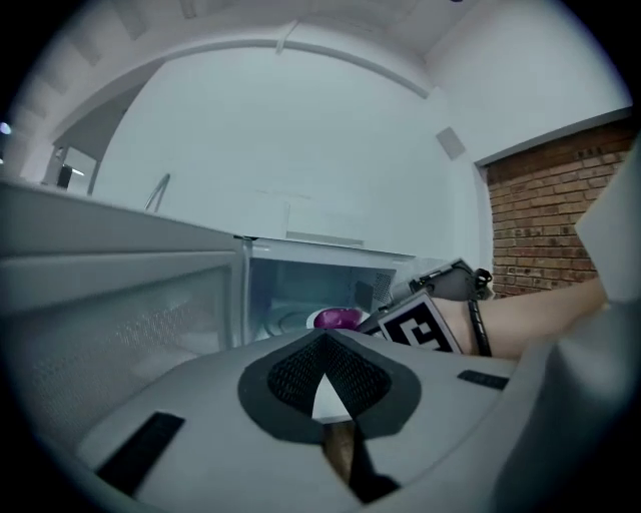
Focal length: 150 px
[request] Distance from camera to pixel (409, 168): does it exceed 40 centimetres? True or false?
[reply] true
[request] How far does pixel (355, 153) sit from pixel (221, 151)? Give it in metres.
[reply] 0.601
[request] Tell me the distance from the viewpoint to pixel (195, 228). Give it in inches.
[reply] 4.0
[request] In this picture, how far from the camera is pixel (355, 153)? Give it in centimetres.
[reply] 63.0
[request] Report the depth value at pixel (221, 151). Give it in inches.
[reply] 19.8
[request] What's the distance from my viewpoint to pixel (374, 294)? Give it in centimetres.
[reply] 36.9
